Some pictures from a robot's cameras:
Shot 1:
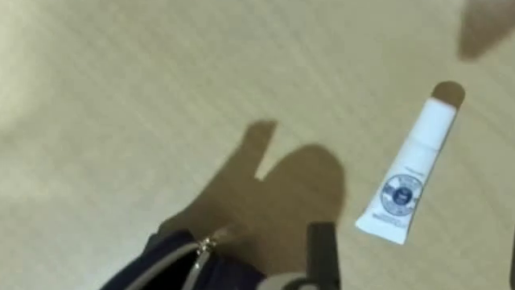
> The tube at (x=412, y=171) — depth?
Roughly 26.9 centimeters
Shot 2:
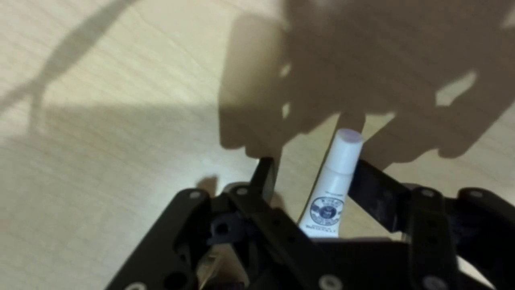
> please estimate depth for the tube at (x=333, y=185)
Roughly 14.4 centimeters
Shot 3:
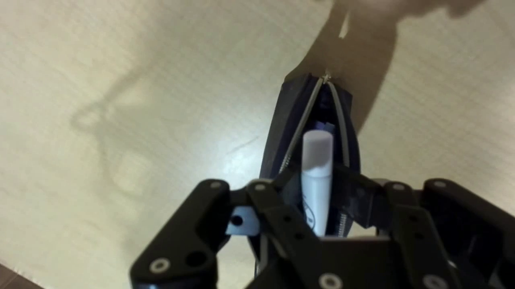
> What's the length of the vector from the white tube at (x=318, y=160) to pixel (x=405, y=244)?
Roughly 6.9 centimeters
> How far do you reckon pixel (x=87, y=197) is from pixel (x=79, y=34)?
Roughly 19.1 centimeters
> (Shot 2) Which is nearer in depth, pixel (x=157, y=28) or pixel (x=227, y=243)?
Pixel (x=227, y=243)
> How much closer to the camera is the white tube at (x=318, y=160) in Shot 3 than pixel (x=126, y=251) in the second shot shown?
3.8 centimeters
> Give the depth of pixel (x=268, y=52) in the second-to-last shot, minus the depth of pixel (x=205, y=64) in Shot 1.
-14.2 centimeters
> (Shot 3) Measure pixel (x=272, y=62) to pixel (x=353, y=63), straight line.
Roughly 6.8 centimeters
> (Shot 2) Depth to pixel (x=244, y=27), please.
Roughly 13.9 centimeters
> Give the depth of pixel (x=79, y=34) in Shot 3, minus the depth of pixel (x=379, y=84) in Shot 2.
12.6 centimeters
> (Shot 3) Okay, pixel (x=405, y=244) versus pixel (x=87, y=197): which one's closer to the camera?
Pixel (x=405, y=244)
